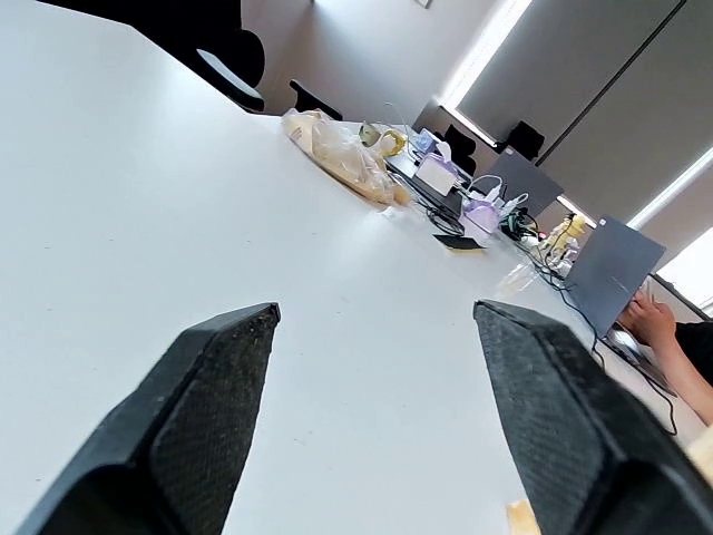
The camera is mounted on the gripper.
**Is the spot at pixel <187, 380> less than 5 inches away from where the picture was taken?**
Yes.

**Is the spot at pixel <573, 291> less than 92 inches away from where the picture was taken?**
Yes.

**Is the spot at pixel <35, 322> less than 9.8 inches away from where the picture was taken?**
Yes.

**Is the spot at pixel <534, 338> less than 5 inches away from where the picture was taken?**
Yes.

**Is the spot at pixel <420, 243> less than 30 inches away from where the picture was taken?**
Yes.

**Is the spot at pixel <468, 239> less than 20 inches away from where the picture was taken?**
No.

